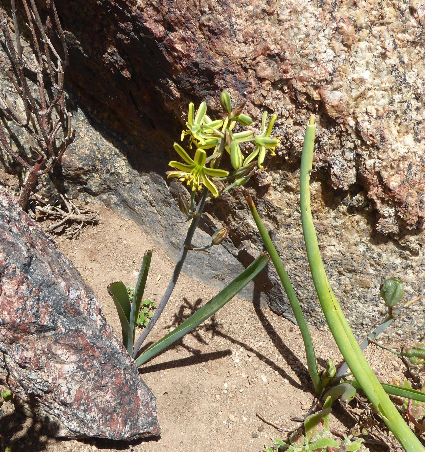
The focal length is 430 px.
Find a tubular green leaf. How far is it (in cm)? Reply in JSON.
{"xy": [290, 297], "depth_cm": 30.1}
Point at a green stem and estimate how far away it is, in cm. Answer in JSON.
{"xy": [179, 261], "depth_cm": 28.5}
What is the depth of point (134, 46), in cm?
33.0
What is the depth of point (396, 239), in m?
0.33
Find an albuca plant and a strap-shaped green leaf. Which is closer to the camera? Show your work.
Albuca plant: pixel (207, 188), depth ≈ 25.2 cm
Strap-shaped green leaf: pixel (207, 307), depth ≈ 29.6 cm
Comparison: 25.2 < 29.6
Answer: albuca plant
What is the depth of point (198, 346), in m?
0.35
